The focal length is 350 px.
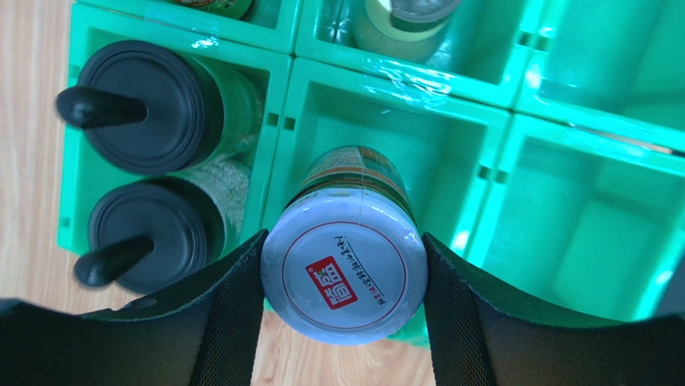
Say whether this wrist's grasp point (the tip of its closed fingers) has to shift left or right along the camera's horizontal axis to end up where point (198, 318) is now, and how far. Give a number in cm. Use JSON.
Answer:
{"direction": "left", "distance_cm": 3.1}

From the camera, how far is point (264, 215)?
20.3 centimetres

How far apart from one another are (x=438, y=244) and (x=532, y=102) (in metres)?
0.110

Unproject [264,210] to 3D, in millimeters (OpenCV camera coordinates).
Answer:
(-49, 8, 203)

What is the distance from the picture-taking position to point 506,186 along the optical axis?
0.193 m

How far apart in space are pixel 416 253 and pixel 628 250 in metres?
0.191

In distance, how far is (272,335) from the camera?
0.309 meters

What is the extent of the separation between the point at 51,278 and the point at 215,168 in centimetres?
22.2

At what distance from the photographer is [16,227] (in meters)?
0.295

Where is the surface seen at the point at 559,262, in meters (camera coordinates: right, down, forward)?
(0.173, 0.054, 0.283)

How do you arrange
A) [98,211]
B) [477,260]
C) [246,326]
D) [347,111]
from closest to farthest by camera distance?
[246,326]
[98,211]
[477,260]
[347,111]

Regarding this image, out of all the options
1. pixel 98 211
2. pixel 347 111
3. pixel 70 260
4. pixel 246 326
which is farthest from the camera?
pixel 70 260

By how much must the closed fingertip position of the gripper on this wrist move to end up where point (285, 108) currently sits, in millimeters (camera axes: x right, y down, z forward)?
(-33, -66, 39)

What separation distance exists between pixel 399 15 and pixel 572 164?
197 mm

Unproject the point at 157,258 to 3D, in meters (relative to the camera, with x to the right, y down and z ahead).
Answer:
(-0.096, 0.031, 0.174)

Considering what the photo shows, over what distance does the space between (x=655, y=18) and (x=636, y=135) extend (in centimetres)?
12.4

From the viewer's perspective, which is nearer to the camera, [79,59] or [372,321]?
[372,321]

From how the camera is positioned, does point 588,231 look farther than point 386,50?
Yes

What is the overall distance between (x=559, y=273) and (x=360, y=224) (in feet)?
0.796

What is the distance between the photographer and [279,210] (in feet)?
0.665

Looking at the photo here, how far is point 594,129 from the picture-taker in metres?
0.185

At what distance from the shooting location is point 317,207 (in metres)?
0.116

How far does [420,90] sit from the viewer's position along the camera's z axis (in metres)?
0.184

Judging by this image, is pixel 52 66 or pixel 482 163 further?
pixel 52 66

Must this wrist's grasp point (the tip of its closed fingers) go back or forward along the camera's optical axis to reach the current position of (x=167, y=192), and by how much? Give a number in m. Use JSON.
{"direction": "forward", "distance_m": 0.021}

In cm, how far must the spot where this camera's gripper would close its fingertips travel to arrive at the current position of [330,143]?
13.2

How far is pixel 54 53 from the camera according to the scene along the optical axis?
0.263 meters
